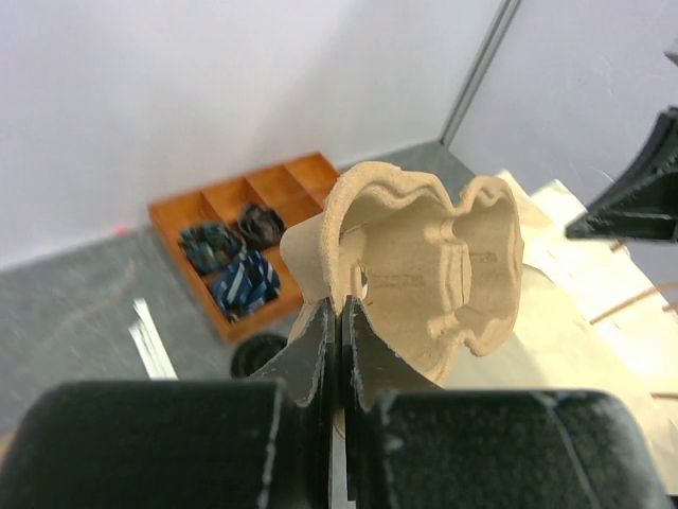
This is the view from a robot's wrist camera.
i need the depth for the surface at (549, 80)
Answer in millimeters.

approximately 828 millimeters

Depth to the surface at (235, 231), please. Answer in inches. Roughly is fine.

approximately 26 inches

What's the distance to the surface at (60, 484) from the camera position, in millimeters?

approximately 30 millimeters

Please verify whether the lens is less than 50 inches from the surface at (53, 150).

yes

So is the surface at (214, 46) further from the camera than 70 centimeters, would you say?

no

